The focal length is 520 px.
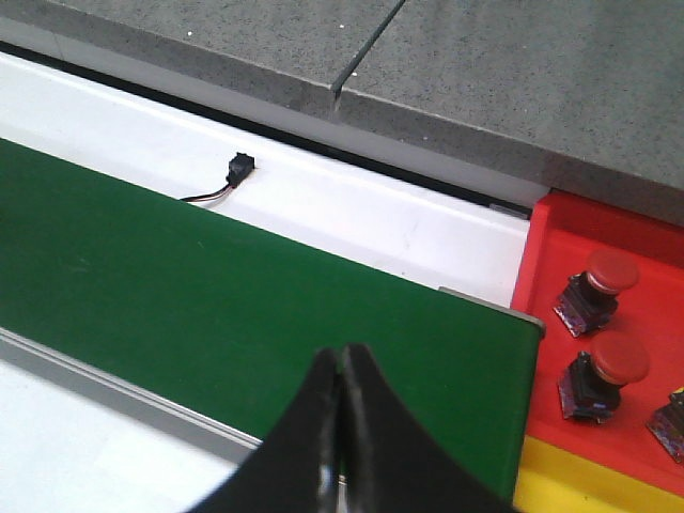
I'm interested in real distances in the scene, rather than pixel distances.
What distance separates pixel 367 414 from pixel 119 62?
63.1 cm

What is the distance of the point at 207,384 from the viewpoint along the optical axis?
33.1 cm

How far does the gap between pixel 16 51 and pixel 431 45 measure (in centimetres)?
51.3

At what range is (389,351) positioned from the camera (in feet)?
1.158

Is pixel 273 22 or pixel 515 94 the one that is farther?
pixel 273 22

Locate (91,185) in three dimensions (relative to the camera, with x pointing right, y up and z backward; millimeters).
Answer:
(-203, 48, -436)

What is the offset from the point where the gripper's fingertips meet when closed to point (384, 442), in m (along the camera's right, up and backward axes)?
(0.004, 0.004, 0.041)

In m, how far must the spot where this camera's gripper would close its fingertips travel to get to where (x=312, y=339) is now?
0.242

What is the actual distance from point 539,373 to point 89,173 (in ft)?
1.318

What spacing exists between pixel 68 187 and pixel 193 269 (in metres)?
0.139

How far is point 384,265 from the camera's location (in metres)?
0.485

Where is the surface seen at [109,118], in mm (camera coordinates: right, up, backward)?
(-258, 142, -597)

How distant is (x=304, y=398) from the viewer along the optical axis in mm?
89

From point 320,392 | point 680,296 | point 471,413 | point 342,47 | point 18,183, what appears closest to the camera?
point 320,392

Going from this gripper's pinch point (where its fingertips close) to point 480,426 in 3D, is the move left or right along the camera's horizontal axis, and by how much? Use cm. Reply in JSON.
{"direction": "right", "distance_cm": 8.4}

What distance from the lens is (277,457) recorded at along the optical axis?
0.236 feet

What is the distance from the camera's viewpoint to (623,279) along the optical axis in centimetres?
39.0

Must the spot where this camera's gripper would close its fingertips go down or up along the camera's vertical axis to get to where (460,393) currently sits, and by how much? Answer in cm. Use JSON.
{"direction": "down", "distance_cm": 6.3}

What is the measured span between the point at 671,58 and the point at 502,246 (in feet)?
0.961

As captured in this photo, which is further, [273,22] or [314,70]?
[273,22]

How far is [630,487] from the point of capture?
347mm

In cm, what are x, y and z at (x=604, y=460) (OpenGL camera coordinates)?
(17.5, -14.2, -34.9)

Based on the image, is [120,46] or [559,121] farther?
[120,46]

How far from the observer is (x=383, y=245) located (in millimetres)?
501

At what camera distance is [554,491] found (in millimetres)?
364

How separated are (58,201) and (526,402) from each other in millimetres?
379

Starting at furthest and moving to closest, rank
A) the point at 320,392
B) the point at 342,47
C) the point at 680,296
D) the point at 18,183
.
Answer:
the point at 342,47
the point at 680,296
the point at 18,183
the point at 320,392
